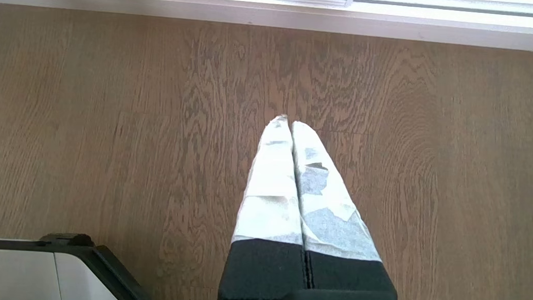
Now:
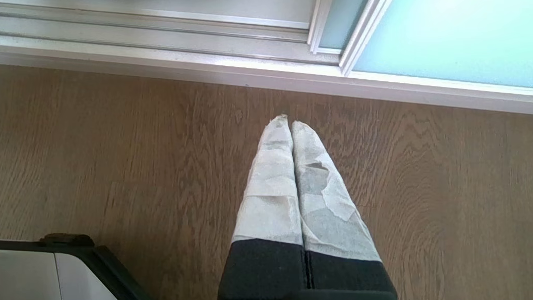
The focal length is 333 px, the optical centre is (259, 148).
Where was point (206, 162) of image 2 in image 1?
[210, 94]
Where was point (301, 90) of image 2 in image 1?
[301, 27]
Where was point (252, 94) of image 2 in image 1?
[255, 31]
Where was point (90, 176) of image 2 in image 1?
[99, 107]
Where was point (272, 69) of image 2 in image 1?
[273, 2]
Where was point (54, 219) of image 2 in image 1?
[65, 147]
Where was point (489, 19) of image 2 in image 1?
out of view
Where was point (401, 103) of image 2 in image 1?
[397, 39]
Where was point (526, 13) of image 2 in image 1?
out of view
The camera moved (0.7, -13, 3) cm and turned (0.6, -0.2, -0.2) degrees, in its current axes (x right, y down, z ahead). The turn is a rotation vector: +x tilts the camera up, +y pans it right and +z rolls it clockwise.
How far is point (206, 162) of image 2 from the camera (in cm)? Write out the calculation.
Same point in image 1: (210, 94)
Lens distortion: small
Corrected for the turn = (210, 94) rotated by (-0.6, 0.2, 0.2) degrees = (211, 97)
Parallax in y = 97 - 162 = -65 px
Pixels from centre = 97 - 148 = -51 px
Depth = (focal length · move down - pixels from centre · move ahead) / parallax = (333 · (-13) - (-51) · 3) / (-65) = (-4329 - (-153)) / (-65) = -4176 / (-65) = 64.2 cm
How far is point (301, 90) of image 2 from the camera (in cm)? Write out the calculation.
Same point in image 1: (301, 27)
Lens distortion: small
Corrected for the turn = (301, 27) rotated by (-0.6, 0.2, 0.2) degrees = (302, 31)
Parallax in y = 31 - 90 = -59 px
Pixels from centre = 31 - 148 = -117 px
Depth = (focal length · move down - pixels from centre · move ahead) / parallax = (333 · (-13) - (-117) · 3) / (-59) = (-4329 - (-351)) / (-59) = -3978 / (-59) = 67.4 cm
